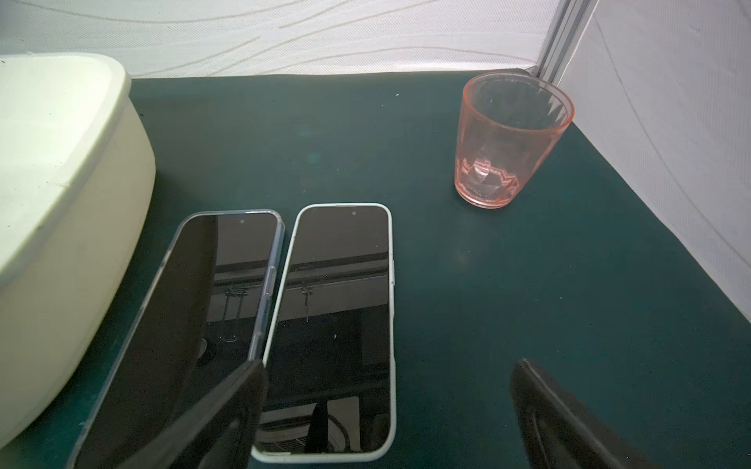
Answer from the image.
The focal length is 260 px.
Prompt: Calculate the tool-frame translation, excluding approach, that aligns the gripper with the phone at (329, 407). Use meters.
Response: left by 0.029 / down by 0.057

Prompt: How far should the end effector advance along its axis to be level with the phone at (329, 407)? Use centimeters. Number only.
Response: 2.4

